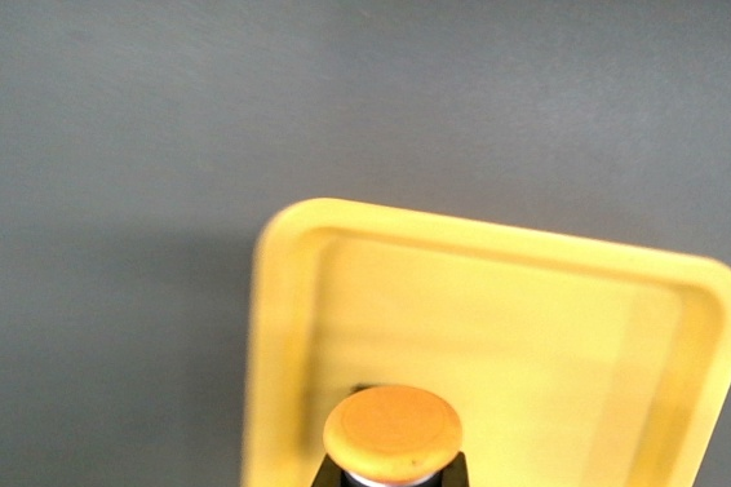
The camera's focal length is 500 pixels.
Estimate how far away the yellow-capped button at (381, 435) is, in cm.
14.5
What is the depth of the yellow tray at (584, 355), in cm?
28.0
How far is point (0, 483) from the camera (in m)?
0.346
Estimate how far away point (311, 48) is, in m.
0.261
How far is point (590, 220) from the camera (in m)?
0.282
